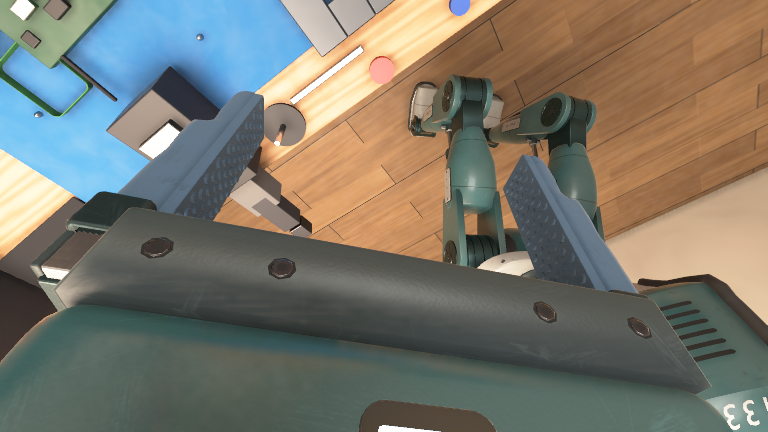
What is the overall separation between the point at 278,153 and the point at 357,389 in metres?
0.556

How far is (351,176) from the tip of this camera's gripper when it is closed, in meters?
1.322

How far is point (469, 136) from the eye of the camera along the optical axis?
774mm

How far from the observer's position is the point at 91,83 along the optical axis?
46.2 centimetres

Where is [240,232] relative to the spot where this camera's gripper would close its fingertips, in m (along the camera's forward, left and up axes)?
(-0.086, 0.031, -0.034)

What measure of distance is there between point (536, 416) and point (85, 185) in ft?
2.371

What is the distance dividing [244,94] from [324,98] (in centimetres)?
40.5

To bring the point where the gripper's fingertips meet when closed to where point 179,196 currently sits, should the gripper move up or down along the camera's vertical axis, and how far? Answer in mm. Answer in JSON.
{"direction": "down", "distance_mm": 26}

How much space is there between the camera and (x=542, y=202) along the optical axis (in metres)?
0.128

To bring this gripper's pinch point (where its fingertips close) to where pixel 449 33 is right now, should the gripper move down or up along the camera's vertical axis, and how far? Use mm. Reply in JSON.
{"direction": "up", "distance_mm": 223}

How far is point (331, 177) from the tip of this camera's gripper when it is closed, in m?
1.327

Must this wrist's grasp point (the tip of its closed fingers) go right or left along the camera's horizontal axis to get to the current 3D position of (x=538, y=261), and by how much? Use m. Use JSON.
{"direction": "right", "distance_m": 0.051}

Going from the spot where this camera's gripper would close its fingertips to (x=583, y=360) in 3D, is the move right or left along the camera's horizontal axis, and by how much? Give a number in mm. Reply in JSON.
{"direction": "right", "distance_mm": 31}

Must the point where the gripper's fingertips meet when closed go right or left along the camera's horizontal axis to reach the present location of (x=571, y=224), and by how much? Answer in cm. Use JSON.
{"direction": "right", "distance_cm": 5.9}

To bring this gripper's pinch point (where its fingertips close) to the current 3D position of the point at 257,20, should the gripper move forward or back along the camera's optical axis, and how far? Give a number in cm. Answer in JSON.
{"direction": "forward", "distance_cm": 28.8}

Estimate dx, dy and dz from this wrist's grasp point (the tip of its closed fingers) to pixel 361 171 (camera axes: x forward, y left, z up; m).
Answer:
(1.296, 0.100, 0.158)

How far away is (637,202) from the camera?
1.694 m

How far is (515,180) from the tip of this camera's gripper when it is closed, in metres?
0.056

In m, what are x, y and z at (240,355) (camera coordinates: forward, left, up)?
(0.047, 0.020, -0.019)

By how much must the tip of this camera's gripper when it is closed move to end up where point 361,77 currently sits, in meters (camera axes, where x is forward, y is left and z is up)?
(0.350, 0.037, 0.172)
